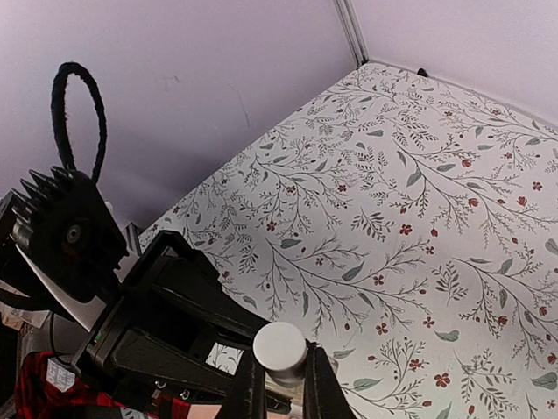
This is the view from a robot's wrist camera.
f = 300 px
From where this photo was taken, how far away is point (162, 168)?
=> approx. 64.0cm
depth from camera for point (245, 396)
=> approx. 6.5cm
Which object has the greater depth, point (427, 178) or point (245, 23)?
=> point (245, 23)
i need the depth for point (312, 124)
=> approx. 59.8cm
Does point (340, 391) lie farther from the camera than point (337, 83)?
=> no
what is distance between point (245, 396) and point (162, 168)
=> approx. 64.5cm
